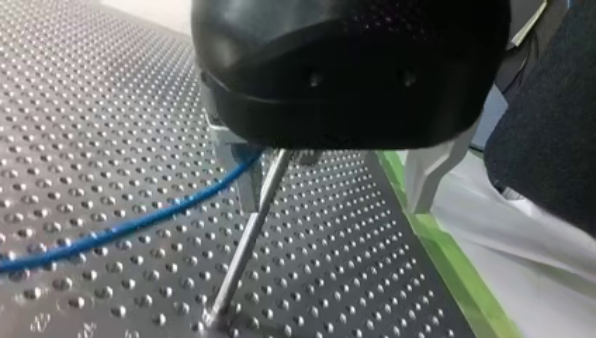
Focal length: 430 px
[request] Compute the depth of the point at (58, 268) in camera coordinates.
a: 14 cm
b: 9 cm
c: 35 cm
d: 22 cm
[reply] d
[request] what's the gap in depth from the point at (340, 255) to the point at (155, 65)
a: 22 cm
b: 13 cm
[reply] a
[request] What depth would a depth sensor at the camera report for the point at (412, 234)?
a: 42 cm
b: 26 cm
c: 16 cm
[reply] a
[request] distance from camera to the point at (138, 48)?
a: 32 cm
b: 111 cm
c: 17 cm
d: 59 cm
[reply] d
[request] What's the depth of the point at (364, 162) in this frame?
a: 111 cm
b: 14 cm
c: 28 cm
d: 55 cm
[reply] d
[request] Depth of the point at (328, 255) from the viewer?
a: 15 cm
b: 72 cm
c: 33 cm
d: 155 cm
[reply] c
[request] Next, the distance between the point at (340, 255) and the point at (364, 162).
a: 7 cm
b: 16 cm
c: 10 cm
d: 24 cm
[reply] d
